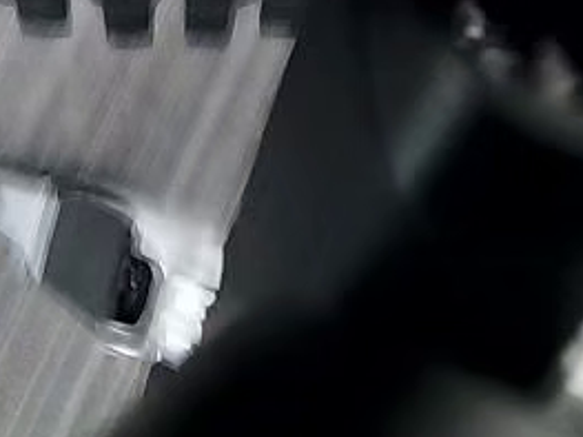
Comparing the spot at (282, 302) with the spot at (189, 80), the nearer to the camera is the spot at (282, 302).
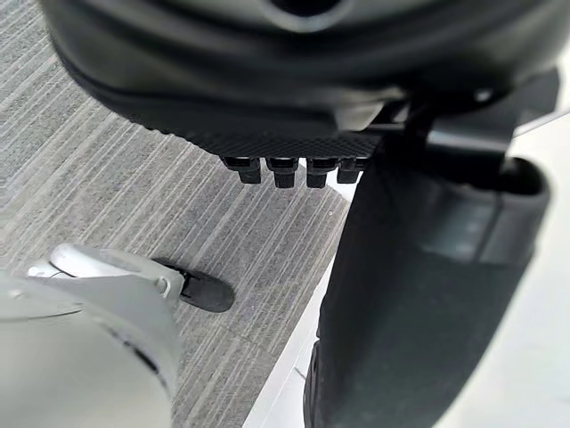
Comparing the spot at (287, 178) with the spot at (531, 393), the nearer to the camera is the spot at (287, 178).
